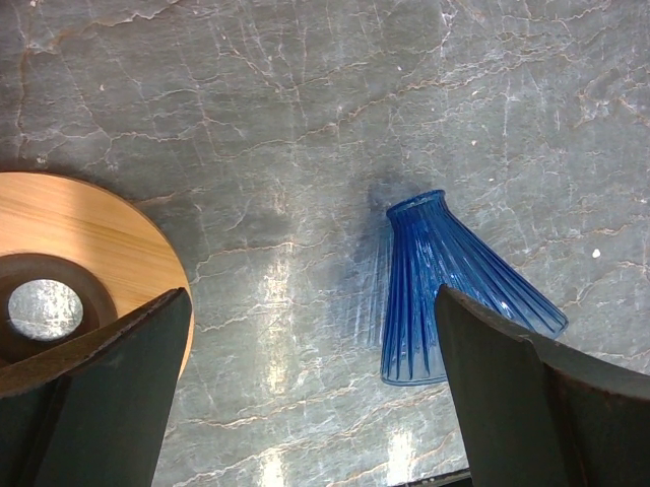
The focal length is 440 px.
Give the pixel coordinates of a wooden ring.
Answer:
[11, 232]

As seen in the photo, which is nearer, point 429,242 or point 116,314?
point 116,314

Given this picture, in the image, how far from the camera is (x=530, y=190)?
0.276 m

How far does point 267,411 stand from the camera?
0.236 meters

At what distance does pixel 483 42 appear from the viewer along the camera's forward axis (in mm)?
244

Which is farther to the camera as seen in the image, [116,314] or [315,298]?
[315,298]

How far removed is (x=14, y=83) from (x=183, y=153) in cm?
6.8

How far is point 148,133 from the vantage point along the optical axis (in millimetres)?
189

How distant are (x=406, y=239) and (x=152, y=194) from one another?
12.2 cm

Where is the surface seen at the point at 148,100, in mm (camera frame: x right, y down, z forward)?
(-76, -62, 187)

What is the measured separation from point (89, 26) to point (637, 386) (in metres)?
0.209

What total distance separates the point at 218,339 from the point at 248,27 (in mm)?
148

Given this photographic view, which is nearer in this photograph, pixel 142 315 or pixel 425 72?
pixel 142 315

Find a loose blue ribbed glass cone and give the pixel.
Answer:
[451,279]

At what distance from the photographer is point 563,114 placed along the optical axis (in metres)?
0.275

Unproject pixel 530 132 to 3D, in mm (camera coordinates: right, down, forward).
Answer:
(125, -68, 268)

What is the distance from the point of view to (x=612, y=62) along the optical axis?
28.3 cm

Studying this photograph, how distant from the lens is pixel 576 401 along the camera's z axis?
7.0 cm

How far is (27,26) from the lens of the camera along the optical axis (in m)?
0.166
